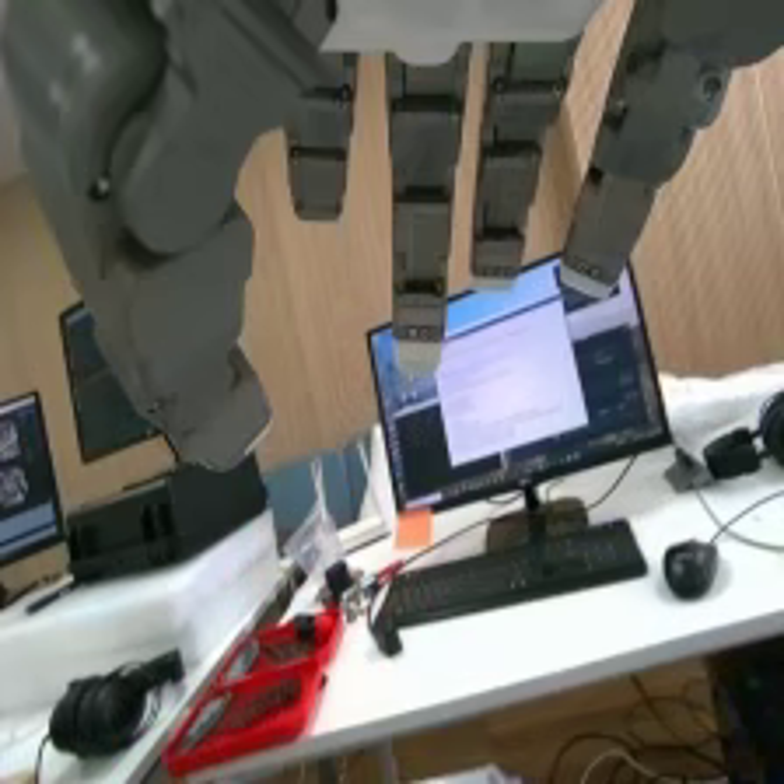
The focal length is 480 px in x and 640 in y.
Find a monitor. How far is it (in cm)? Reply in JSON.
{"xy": [533, 383], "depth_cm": 95.0}
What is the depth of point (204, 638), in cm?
95.6
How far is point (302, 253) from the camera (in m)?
2.81
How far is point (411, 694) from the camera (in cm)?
63.6
